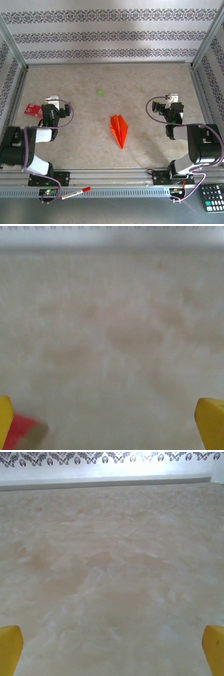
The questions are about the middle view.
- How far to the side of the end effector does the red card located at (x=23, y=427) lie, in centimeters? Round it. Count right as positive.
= -7
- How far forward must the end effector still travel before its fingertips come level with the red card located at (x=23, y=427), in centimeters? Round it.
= 3
